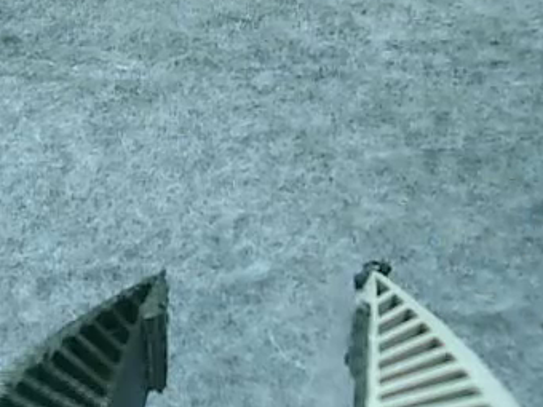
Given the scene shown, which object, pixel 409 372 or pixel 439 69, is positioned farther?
pixel 439 69

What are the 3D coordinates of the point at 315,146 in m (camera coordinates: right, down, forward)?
(0.011, -0.015, 0.185)

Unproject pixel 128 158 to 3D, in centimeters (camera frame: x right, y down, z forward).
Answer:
(-3.8, -1.2, 19.0)

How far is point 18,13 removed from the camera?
215 mm

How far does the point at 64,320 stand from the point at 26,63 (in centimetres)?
8.1

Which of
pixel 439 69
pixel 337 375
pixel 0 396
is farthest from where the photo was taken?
pixel 439 69

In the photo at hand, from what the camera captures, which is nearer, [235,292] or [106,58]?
[235,292]

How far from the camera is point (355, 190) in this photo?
0.587 ft

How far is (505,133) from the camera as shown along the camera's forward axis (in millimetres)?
181

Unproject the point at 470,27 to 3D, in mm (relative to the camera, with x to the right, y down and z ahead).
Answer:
(51, -46, 193)

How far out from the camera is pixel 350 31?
197 millimetres

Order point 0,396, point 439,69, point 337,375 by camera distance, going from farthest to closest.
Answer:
point 439,69 → point 337,375 → point 0,396

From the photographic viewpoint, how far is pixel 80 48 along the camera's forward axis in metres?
0.207

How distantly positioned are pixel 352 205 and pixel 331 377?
0.135 ft

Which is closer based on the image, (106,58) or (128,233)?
(128,233)

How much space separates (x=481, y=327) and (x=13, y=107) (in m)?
0.137

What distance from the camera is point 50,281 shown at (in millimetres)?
179

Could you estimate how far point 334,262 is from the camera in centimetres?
17.2

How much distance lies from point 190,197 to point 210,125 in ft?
0.070

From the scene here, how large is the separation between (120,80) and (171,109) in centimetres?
1.9

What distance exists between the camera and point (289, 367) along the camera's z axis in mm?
164

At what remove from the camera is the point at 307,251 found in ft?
0.571
